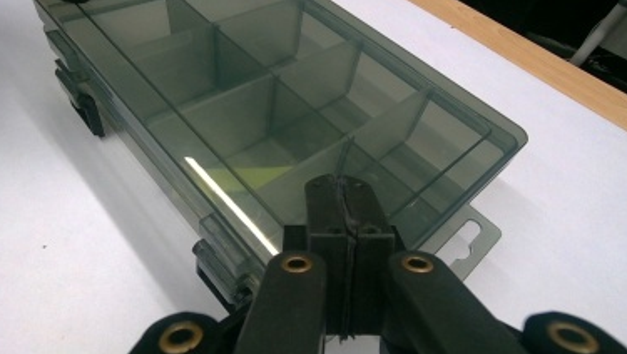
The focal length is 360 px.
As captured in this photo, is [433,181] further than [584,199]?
No

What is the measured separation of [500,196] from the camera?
8.01 inches

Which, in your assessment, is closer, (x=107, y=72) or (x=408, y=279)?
(x=408, y=279)

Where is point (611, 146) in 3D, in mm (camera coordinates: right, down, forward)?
(199, -21, 247)

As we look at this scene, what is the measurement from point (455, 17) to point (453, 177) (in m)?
0.298

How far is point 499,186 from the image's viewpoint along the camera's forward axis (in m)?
0.208

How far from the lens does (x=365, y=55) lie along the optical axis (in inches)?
8.00

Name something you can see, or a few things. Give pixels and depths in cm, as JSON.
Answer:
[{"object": "lid", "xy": [285, 91], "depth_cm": 16.6}]

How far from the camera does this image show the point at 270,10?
0.671 feet

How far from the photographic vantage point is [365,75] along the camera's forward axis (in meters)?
0.211

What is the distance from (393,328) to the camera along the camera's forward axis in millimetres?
70

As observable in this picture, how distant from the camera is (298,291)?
62 mm

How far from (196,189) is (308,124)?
70 mm

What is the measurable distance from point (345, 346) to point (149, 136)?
0.107 meters

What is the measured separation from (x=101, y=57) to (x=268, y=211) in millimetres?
97

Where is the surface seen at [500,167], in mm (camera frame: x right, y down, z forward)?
(76, -4, 149)

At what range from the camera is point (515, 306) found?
0.163m

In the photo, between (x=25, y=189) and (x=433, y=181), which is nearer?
(x=433, y=181)
